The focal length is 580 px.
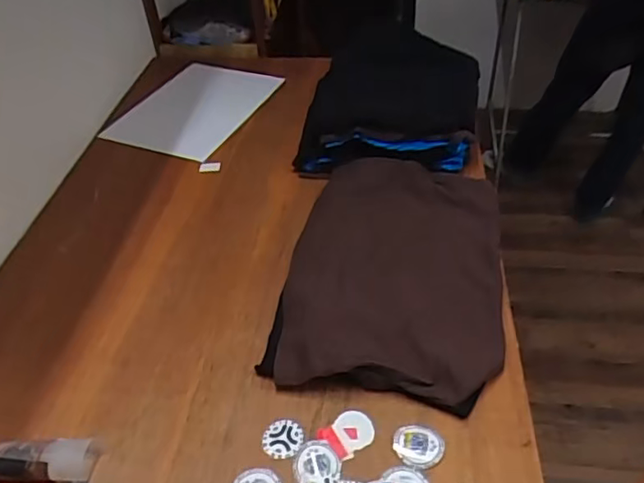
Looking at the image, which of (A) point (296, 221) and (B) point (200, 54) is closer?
(A) point (296, 221)

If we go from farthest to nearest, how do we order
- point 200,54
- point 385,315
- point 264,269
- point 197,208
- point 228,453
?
1. point 200,54
2. point 197,208
3. point 264,269
4. point 385,315
5. point 228,453

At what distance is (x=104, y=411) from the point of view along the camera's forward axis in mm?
803

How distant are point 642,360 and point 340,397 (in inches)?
54.47

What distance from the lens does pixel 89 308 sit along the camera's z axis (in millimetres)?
969

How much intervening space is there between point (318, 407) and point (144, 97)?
1194mm

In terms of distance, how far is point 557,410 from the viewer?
5.443 feet

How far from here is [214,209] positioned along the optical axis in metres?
1.140

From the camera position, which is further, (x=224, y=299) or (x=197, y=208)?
(x=197, y=208)

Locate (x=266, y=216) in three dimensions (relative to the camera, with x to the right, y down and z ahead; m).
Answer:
(-0.107, -0.048, 1.114)

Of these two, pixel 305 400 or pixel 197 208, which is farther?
pixel 197 208

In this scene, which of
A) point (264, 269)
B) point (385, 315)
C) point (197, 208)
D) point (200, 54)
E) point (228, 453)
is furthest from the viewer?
point (200, 54)

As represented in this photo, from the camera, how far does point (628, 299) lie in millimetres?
1962

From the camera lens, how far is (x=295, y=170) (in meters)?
1.208

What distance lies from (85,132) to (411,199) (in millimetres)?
1105

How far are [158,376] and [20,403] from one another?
18.8cm

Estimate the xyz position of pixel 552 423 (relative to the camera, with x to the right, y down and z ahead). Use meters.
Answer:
(0.647, 0.511, 1.623)

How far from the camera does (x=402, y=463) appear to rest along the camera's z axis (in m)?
0.751

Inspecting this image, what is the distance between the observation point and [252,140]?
1.277 m

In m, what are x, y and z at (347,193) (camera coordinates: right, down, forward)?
(0.048, -0.092, 1.108)

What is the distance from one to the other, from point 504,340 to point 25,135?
57.55 inches

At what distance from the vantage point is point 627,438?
1596mm

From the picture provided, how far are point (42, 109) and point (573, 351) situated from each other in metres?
1.747
